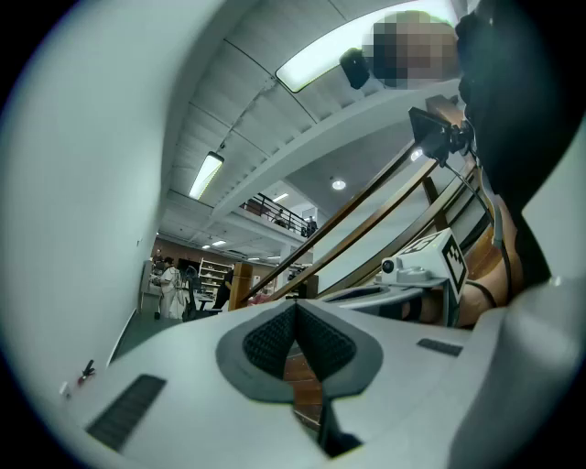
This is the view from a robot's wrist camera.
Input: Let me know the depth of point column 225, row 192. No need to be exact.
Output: around 231 centimetres
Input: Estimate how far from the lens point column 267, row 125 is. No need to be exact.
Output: around 115 centimetres
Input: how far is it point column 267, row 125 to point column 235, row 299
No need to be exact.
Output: around 173 centimetres
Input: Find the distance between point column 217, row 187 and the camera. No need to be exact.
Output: around 216 centimetres
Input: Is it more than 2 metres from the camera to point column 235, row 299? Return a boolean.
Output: false
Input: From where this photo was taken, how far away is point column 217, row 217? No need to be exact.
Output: around 291 centimetres
